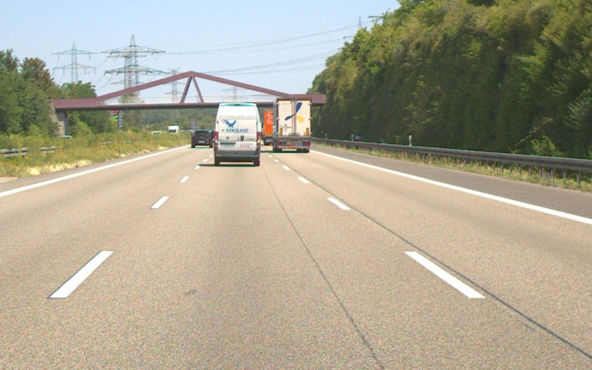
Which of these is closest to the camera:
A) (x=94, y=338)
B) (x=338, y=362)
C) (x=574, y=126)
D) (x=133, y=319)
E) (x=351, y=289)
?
(x=338, y=362)

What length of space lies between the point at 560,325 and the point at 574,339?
2.81 ft

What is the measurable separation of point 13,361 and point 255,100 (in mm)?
61481

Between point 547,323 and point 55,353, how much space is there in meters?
4.19

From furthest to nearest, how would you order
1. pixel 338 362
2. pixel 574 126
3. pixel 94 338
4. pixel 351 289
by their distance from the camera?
1. pixel 574 126
2. pixel 351 289
3. pixel 94 338
4. pixel 338 362

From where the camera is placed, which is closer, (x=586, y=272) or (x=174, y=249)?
(x=586, y=272)

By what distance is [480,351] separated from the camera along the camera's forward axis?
1194 cm

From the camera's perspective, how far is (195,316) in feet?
45.6

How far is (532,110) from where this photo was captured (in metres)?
73.4

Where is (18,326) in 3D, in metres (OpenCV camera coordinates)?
(-2.16, 1.09, 13.14)

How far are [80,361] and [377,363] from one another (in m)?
1.97

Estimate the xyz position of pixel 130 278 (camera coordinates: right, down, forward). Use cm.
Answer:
(-171, 96, 1744)

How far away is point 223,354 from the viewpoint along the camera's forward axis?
11.5 metres

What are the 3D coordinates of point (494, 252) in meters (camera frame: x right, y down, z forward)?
(2.50, 0.84, 21.47)

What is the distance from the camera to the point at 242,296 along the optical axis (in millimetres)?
15678

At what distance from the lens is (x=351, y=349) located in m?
11.8

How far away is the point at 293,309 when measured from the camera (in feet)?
47.6

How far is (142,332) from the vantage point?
1284 cm

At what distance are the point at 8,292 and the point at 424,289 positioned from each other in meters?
3.97

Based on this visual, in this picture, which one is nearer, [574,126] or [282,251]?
[282,251]

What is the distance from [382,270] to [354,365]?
7.51 meters

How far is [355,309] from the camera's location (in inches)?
575
